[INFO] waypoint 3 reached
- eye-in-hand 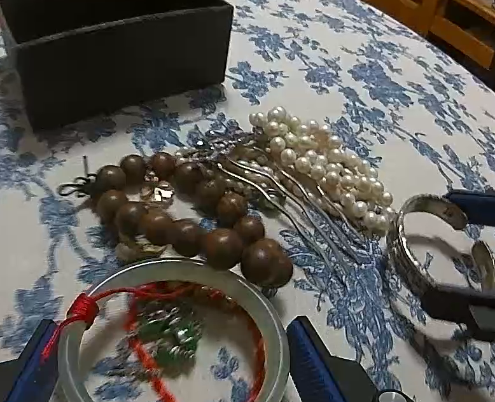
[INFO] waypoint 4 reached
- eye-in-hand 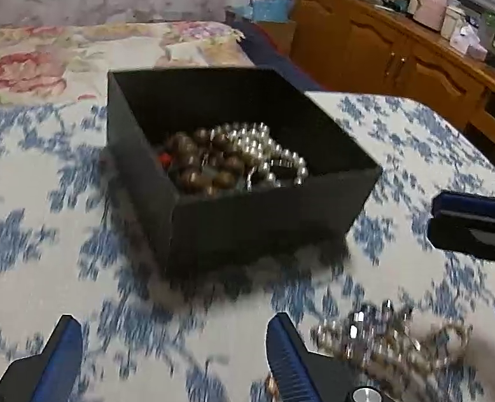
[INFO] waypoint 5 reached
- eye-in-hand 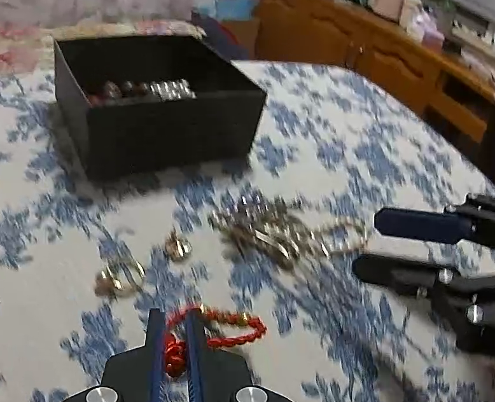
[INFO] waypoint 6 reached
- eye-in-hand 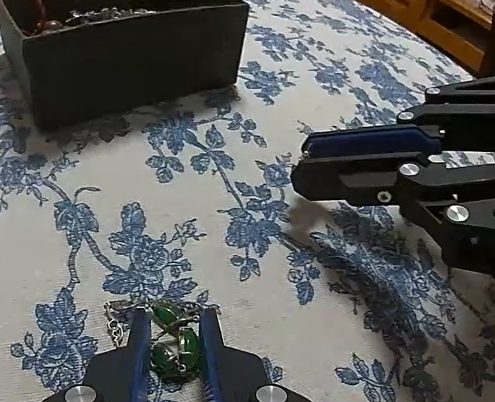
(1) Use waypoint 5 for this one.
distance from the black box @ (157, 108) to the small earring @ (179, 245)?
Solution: I'd say 8.4 cm.
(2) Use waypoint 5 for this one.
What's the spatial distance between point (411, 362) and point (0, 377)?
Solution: Close to 21.2 cm.
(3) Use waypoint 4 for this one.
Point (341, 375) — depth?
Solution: Somewhere near 8.9 cm.
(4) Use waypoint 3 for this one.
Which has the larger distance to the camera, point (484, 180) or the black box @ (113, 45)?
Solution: Farther: point (484, 180)
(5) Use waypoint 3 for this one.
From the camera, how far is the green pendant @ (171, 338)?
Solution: About 12.8 cm.
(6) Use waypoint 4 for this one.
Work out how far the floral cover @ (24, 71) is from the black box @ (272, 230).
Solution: About 99.6 cm.
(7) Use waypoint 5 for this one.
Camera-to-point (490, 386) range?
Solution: Looks like 19.6 cm.
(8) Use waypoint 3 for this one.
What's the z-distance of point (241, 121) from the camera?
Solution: Approximately 22.8 cm.
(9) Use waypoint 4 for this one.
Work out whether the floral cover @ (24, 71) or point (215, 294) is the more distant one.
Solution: I'd go with the floral cover @ (24, 71).
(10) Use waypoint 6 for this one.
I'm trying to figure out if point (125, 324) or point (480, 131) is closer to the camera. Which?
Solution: Point (125, 324), by the look of it.
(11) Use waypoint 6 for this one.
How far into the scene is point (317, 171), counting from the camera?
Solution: Roughly 15.3 cm.
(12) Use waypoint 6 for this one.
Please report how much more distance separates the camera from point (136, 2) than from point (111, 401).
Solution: About 20.3 cm further away.
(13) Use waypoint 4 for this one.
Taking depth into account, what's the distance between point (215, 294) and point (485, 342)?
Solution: They're about 18.6 cm apart.
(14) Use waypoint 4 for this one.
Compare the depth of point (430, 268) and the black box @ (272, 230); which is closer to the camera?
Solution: Pretty sure it's the black box @ (272, 230).
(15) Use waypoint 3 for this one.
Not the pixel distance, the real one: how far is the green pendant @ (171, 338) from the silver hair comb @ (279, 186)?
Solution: My estimate is 9.1 cm.
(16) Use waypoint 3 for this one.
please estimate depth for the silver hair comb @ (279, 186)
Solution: Looks like 18.8 cm.
